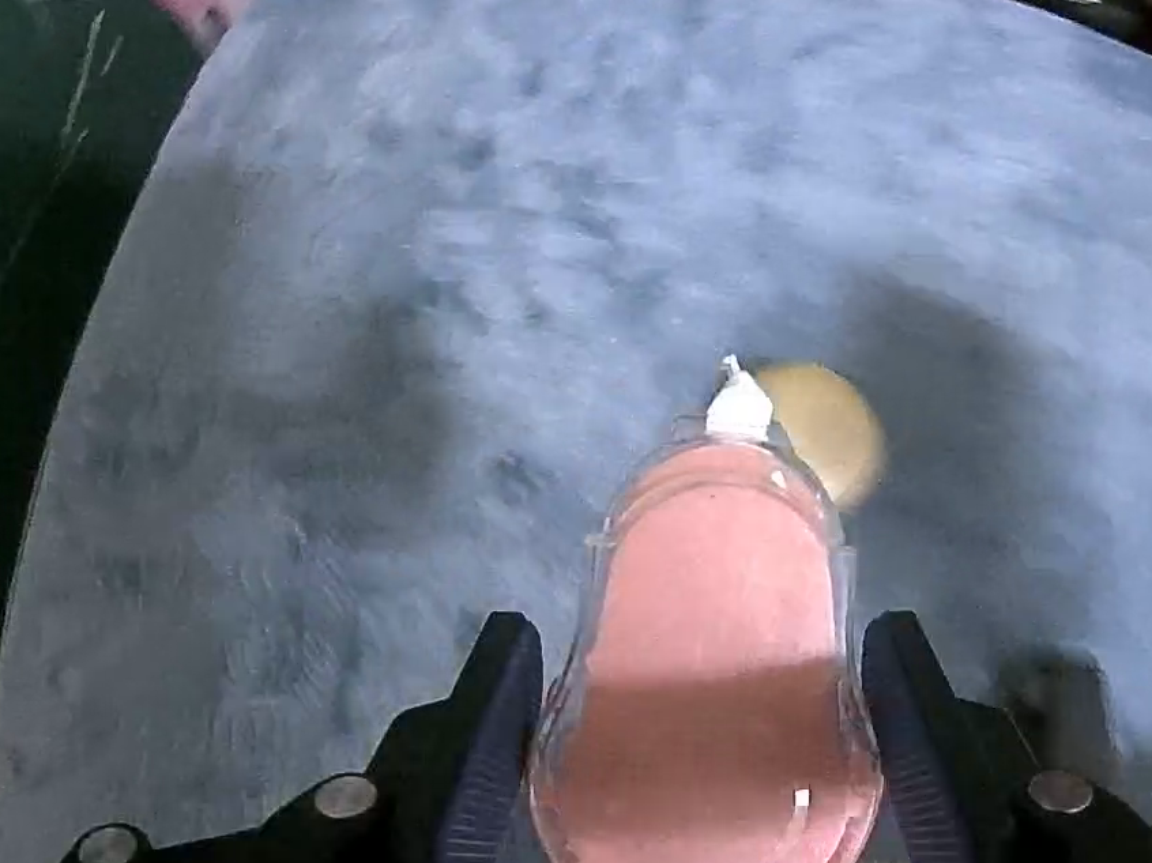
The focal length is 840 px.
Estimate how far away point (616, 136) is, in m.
0.311
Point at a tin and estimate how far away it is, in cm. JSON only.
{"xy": [838, 424], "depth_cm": 27.3}
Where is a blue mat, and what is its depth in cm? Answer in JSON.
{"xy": [558, 165], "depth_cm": 30.3}
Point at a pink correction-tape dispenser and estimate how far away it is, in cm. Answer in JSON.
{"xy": [715, 669], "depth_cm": 9.6}
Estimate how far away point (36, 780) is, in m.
0.201
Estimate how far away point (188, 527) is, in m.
0.240
